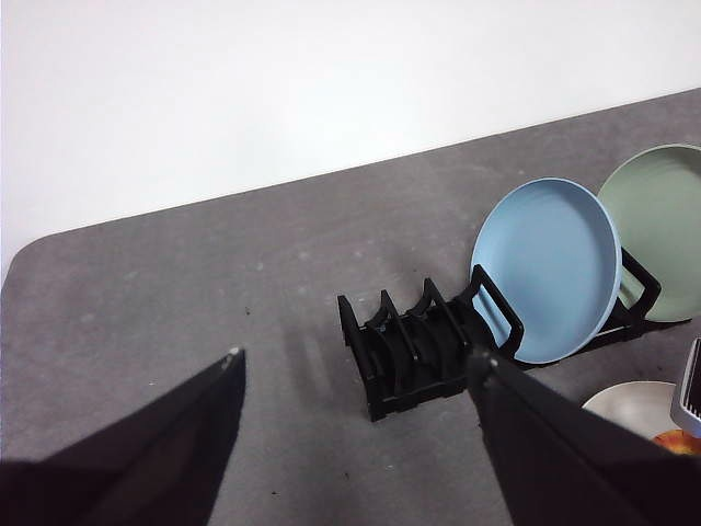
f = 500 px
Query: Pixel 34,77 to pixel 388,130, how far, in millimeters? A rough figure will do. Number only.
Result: 528
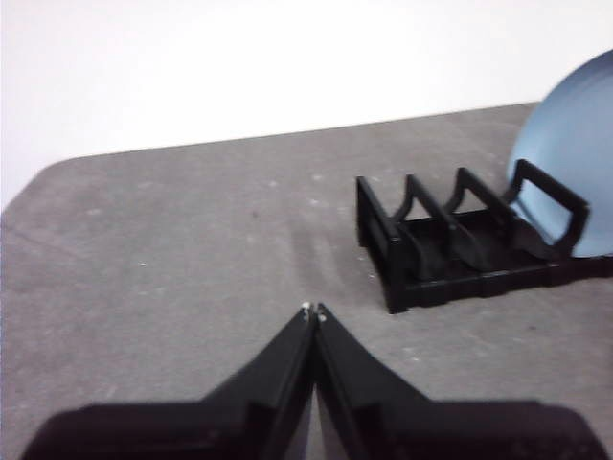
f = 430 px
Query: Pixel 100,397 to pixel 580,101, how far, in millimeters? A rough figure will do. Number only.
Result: 510
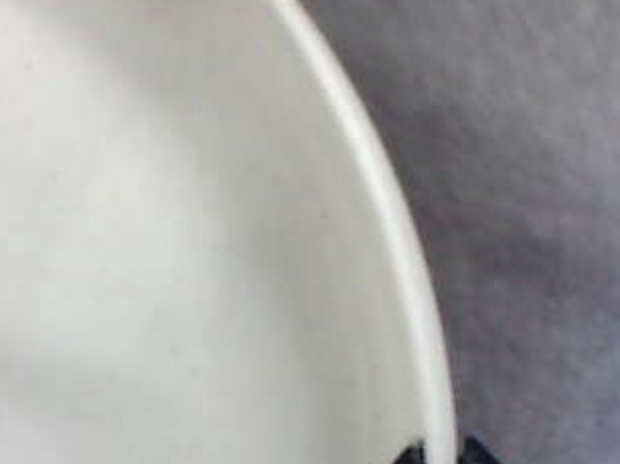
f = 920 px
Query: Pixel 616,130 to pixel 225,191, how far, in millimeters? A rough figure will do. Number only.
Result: 72
